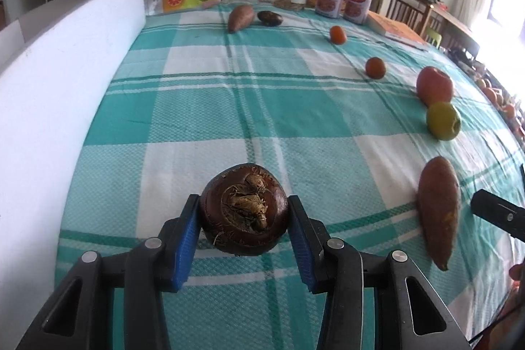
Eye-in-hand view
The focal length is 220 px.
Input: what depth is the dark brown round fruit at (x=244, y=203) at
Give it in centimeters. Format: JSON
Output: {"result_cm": 9.8}
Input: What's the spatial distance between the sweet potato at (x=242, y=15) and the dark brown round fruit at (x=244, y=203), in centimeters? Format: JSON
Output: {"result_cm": 31.4}
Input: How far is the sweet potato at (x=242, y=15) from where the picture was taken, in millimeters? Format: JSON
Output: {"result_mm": 313}
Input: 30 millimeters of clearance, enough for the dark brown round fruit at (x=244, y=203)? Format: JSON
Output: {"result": false}
